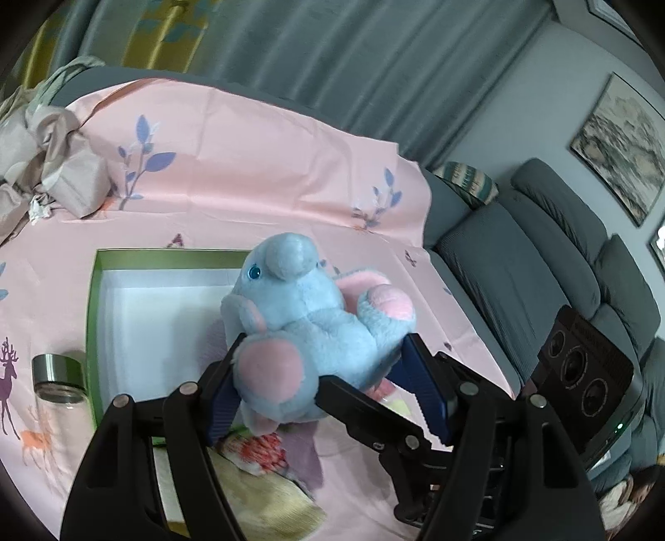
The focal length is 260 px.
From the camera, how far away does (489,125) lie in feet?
3.589

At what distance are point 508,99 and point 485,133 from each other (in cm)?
28.8

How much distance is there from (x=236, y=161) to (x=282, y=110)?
15.7cm

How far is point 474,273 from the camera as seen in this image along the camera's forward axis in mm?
825

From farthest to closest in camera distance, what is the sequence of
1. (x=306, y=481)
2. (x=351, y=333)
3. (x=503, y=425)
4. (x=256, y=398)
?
1. (x=306, y=481)
2. (x=351, y=333)
3. (x=256, y=398)
4. (x=503, y=425)

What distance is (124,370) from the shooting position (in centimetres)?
18.4

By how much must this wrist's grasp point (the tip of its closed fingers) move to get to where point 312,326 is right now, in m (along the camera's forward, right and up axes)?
(-0.022, -0.009, 0.012)

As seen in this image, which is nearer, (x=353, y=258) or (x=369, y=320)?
(x=369, y=320)

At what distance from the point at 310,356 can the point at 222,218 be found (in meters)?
0.402

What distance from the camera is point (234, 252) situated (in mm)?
292

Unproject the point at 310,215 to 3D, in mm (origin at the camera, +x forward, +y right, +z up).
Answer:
(592, -54, 134)

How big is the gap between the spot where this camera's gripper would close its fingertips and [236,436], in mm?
141

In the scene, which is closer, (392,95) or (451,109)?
(392,95)

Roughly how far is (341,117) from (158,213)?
2.751 ft

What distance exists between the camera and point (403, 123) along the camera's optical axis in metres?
1.073

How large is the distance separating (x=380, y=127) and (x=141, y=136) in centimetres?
102.0

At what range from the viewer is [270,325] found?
113 mm

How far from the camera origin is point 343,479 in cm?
22.4

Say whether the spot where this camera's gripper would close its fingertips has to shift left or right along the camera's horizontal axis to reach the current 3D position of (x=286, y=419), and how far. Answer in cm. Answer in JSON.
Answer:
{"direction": "left", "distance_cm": 1.9}

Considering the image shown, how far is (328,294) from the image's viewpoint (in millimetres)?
121

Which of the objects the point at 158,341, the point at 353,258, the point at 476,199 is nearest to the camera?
the point at 158,341

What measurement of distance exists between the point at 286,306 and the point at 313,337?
22mm

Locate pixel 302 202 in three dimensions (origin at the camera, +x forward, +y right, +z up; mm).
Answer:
(572, -70, 160)

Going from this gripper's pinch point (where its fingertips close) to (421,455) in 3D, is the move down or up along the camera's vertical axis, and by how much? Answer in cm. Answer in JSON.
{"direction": "down", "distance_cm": 3.4}

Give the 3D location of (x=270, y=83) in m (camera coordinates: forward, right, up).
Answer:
(0.687, -0.217, 0.650)

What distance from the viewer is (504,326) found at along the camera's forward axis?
0.725 m

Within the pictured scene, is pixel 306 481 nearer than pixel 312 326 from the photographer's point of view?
No
